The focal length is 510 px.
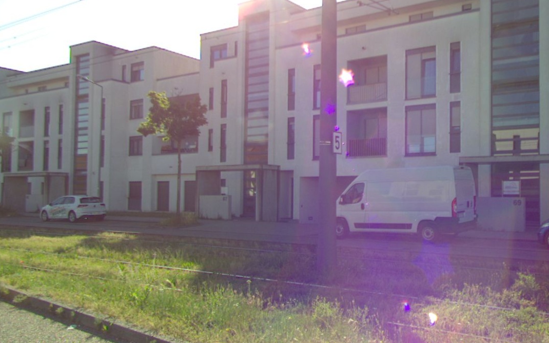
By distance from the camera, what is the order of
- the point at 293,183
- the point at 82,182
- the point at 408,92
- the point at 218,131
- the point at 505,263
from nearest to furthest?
the point at 505,263, the point at 408,92, the point at 293,183, the point at 218,131, the point at 82,182

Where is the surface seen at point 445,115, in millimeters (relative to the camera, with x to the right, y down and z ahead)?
(8168, -2640, 23635)

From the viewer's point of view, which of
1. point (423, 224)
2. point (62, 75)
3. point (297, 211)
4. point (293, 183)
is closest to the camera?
point (423, 224)

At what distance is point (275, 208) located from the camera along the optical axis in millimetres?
27846

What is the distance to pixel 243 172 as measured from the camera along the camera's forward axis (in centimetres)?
2801

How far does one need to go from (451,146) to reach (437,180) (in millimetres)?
8435

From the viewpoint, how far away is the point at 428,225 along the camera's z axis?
15.9 m

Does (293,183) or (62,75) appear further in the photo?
(62,75)

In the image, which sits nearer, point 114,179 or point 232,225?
point 232,225

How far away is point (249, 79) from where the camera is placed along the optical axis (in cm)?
3238

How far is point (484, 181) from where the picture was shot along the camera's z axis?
72.5 ft

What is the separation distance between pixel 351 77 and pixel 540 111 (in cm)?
1050

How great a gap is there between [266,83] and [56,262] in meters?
24.2

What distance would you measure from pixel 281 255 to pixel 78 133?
35.5m

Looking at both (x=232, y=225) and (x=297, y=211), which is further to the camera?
(x=297, y=211)

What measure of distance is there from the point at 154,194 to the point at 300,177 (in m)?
15.5

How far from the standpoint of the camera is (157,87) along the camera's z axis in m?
40.9

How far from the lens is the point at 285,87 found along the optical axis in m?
30.3

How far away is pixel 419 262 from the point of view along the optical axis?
11.1m

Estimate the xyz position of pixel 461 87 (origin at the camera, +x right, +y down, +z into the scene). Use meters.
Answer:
(8.80, -3.87, 23.15)

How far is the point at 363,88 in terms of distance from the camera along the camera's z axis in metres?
26.9

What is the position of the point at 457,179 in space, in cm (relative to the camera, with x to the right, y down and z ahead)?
(583, 23, 1568)

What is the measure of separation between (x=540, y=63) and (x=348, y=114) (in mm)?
10213
